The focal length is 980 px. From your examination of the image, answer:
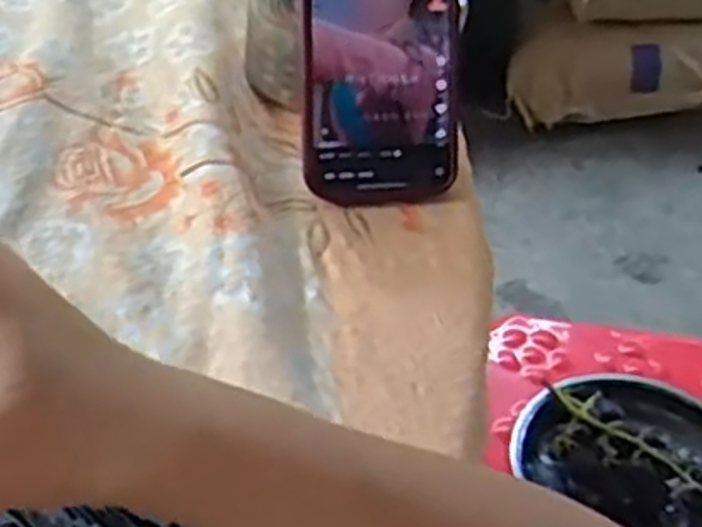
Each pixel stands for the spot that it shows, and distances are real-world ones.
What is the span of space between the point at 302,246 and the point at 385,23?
0.376ft

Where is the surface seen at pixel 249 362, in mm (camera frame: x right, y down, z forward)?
(-42, 40, 399)

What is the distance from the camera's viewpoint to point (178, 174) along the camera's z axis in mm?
479

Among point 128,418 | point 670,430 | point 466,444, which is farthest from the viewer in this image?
point 670,430

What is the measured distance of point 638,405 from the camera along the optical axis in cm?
80.8

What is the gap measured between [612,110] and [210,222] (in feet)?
5.521

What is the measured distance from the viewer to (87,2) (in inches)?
23.25

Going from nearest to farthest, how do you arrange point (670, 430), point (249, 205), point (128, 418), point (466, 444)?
1. point (128, 418)
2. point (466, 444)
3. point (249, 205)
4. point (670, 430)

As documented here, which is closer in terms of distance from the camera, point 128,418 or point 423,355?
point 128,418

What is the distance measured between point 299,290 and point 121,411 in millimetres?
210

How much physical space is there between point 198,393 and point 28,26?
0.387 meters

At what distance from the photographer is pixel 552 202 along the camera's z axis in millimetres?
1892

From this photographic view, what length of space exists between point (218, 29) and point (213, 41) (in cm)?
1.9

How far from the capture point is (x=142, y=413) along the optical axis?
23.9 cm

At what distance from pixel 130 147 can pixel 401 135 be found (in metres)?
0.139

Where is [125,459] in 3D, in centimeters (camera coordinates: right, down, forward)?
(-5.5, 4.7, 23.3)

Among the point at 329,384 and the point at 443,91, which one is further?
the point at 443,91

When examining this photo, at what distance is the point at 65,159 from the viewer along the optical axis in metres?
0.482

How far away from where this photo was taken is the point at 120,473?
9.14 inches

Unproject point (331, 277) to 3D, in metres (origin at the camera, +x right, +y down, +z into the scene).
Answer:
(-0.010, 0.006, 0.450)

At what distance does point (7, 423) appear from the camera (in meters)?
0.213

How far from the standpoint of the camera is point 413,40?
0.479m

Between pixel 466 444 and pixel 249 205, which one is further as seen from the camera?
pixel 249 205
